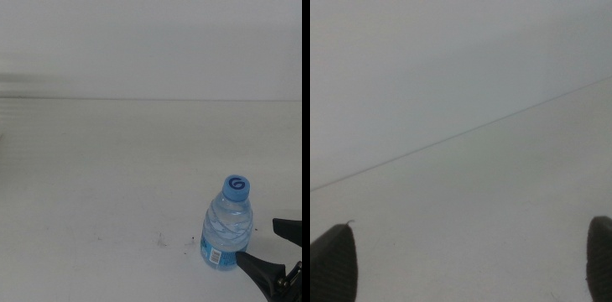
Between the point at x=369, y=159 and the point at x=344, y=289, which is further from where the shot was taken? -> The point at x=369, y=159.
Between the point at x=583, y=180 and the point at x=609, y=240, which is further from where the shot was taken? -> The point at x=583, y=180.
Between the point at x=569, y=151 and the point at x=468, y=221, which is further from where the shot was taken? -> The point at x=569, y=151.
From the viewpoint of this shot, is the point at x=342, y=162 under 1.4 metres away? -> Yes.
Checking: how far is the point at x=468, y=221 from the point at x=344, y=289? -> 0.491 metres.
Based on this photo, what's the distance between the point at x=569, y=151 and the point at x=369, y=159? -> 0.365 metres.
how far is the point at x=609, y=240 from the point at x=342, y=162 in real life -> 0.625 metres.
